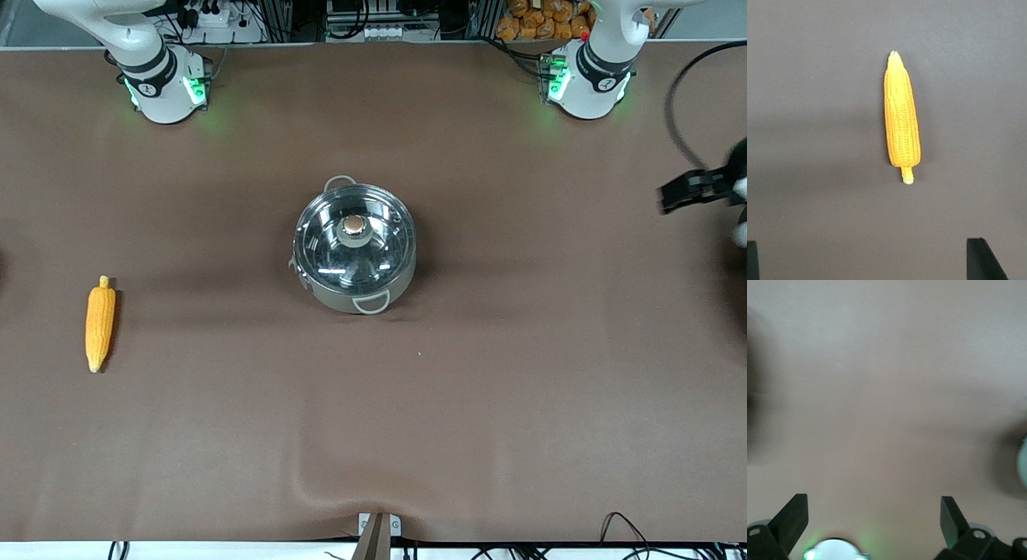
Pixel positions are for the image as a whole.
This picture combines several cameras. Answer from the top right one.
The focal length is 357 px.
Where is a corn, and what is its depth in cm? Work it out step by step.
Pixel: (902, 117)
Endpoints: (894, 50), (908, 184)
Size in the image = sqrt((908 - 894)**2 + (184 - 50)**2) = 135 px
Real size ~ 21.0 cm
Depth = focal length * real size / size in the image = 357 * 21.0 / 135 = 55.5 cm
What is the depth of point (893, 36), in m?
0.565
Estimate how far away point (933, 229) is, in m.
0.598
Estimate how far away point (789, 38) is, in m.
0.568
